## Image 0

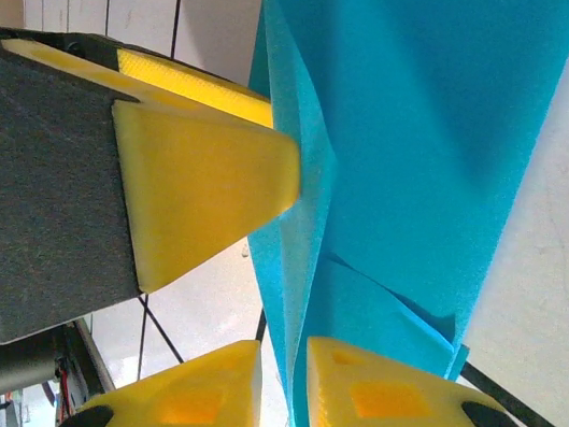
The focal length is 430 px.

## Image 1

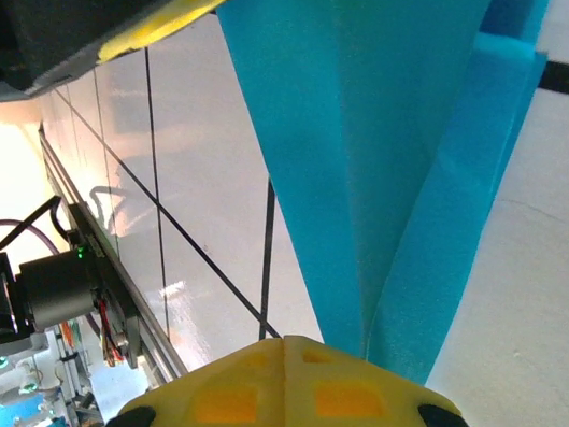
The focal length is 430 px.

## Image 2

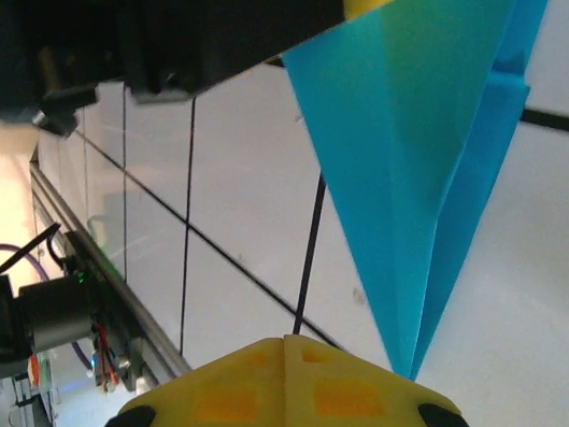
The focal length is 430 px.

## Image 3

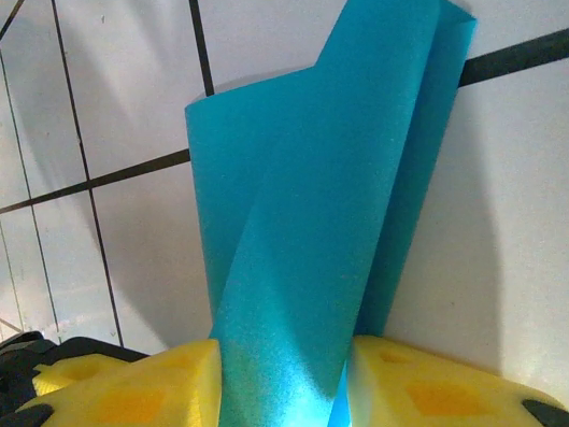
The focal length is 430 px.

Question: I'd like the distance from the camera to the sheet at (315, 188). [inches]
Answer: Approx. 3.0 inches

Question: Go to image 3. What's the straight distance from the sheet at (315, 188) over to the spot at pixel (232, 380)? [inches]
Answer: Approx. 1.8 inches

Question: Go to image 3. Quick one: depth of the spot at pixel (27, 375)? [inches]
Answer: Approx. 5.0 inches

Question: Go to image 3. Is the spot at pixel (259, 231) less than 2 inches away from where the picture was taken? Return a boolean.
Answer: False

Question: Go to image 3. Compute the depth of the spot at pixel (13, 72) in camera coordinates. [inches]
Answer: Approx. 9.3 inches

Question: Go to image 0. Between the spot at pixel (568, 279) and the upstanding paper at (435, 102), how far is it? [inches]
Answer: Approx. 1.7 inches

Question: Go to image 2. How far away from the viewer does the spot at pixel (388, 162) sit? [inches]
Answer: Approx. 5.3 inches

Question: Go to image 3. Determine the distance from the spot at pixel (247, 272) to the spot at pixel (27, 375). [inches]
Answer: Approx. 3.6 inches

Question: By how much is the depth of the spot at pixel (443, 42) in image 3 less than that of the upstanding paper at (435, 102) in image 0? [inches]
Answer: 1.0 inches

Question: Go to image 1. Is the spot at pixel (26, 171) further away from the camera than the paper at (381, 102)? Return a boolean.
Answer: True

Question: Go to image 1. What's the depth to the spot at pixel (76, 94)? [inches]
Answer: Approx. 12.7 inches

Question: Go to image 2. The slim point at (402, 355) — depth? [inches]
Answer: Approx. 5.5 inches

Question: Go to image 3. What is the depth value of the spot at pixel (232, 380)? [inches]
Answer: Approx. 3.6 inches

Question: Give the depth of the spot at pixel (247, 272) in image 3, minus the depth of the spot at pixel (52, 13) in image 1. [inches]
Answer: 1.1 inches

